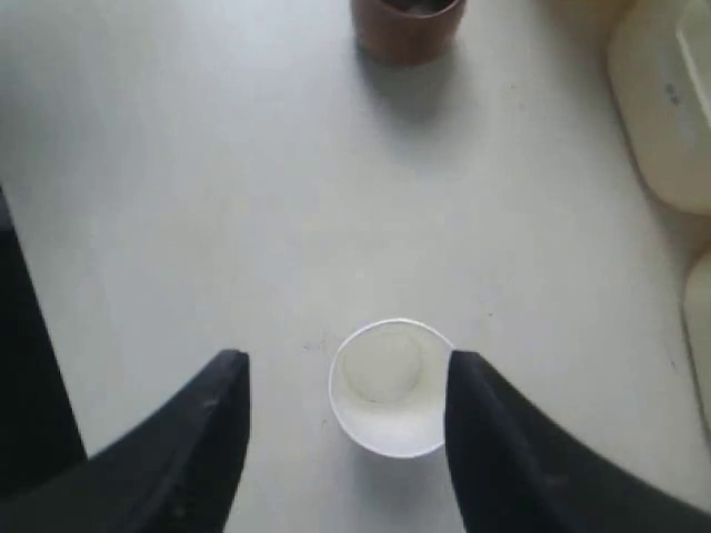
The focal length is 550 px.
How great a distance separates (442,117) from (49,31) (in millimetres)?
283

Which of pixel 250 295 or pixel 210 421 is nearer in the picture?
pixel 210 421

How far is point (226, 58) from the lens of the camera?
0.390 m

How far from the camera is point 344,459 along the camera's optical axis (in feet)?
1.195

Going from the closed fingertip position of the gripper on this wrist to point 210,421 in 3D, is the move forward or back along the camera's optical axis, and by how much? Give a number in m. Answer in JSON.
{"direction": "back", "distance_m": 0.032}

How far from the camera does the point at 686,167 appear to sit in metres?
0.341

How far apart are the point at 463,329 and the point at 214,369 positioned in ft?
0.955

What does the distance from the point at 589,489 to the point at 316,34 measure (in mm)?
376

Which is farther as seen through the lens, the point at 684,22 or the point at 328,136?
the point at 328,136

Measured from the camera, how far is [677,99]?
1.069ft

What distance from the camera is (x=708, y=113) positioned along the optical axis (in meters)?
0.304

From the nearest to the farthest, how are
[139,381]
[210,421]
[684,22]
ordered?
[210,421] < [684,22] < [139,381]

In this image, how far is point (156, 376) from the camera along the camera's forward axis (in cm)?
36.4

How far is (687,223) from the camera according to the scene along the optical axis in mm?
391

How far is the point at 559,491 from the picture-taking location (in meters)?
0.069

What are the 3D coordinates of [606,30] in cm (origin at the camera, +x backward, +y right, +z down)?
(-40.3, 18.4, -15.5)

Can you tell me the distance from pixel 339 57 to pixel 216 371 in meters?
0.331

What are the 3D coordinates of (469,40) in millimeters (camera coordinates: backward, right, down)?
(-398, 83, -147)

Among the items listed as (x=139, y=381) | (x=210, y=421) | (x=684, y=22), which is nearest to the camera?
(x=210, y=421)

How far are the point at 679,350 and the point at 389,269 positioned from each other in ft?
0.683

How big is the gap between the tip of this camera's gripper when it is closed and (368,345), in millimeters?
252

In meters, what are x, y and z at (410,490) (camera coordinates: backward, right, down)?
(-0.365, 0.037, 0.164)

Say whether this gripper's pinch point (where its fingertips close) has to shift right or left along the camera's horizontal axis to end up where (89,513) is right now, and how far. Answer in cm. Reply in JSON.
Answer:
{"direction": "left", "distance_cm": 2.9}

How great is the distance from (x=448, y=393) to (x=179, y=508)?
6.2cm

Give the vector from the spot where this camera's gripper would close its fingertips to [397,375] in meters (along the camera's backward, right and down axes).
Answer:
(-0.247, 0.029, 0.057)

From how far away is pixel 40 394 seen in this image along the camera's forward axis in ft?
1.211
